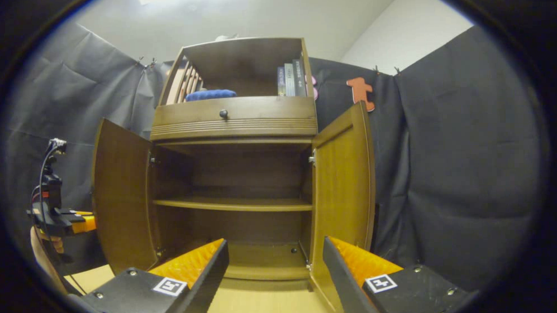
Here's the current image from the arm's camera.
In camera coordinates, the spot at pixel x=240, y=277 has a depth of 48.6 centimeters.
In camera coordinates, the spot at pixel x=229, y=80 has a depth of 98.4 centimeters.
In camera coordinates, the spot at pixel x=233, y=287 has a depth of 45.4 centimeters.
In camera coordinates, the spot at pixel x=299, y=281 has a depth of 50.0 centimeters.
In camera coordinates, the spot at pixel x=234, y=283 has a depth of 48.6 centimeters.
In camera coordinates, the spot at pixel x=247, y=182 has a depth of 85.3 centimeters.
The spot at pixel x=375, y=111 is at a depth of 102.0 centimeters.
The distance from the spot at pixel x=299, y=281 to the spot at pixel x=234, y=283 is 23.9 centimeters.
